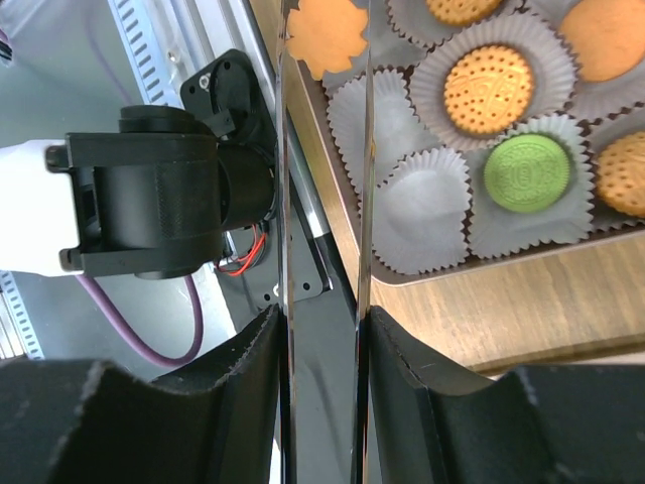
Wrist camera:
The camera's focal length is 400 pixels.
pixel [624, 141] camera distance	20 centimeters
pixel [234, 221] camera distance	26 centimeters
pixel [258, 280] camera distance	34 centimeters
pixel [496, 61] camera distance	22 centimeters
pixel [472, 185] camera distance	23 centimeters
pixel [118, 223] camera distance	18 centimeters
